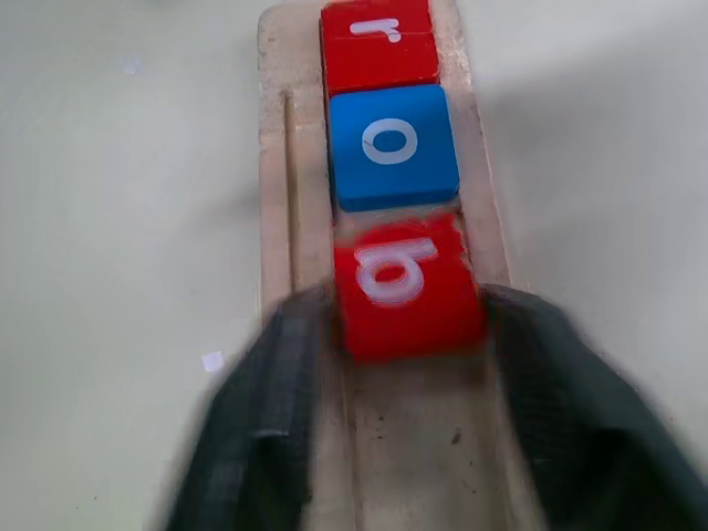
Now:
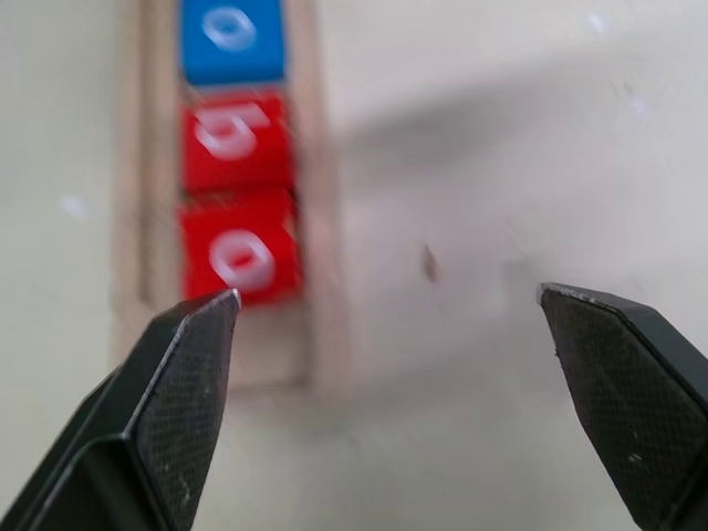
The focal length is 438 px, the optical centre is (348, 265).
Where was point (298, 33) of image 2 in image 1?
[465, 143]
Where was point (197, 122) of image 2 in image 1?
[363, 270]
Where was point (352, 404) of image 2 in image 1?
out of view
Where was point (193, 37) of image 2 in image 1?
[351, 160]
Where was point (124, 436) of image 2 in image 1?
on the gripper
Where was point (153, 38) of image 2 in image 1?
[297, 155]
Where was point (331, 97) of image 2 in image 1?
[511, 224]
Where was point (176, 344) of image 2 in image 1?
on the gripper
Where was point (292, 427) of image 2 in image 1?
out of view
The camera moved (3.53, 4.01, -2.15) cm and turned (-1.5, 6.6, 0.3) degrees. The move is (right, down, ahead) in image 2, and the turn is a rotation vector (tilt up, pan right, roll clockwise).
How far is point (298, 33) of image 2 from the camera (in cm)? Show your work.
Same point in image 1: (465, 143)
Lens distortion: small
With the camera's turn undone = (465, 143) rotated by (1.5, -6.6, -0.3) degrees = (412, 133)
Disparity in x = 412 - 298 = 114 px
Pixels from centre = 412 - 348 = 64 px
Depth = (focal length × move right - pixels from centre × move ahead) / disparity = (438 × 3.53 - 64 × (-2.15)) / 114 = (1546.14 - (-137.6)) / 114 = 1683.74 / 114 = 14.8 cm
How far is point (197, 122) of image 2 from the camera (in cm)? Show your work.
Same point in image 1: (363, 270)
Lens distortion: small
With the camera's turn undone = (363, 270) rotated by (1.5, -6.6, -0.3) degrees = (312, 259)
Disparity in y = 259 - 122 = 137 px
Pixels from centre = 259 - 265 = -6 px
Depth = (focal length × move down - pixels from centre × move ahead) / disparity = (438 × 4.01 - (-6) × (-2.15)) / 137 = (1756.38 - 12.9) / 137 = 1743.48 / 137 = 12.7 cm
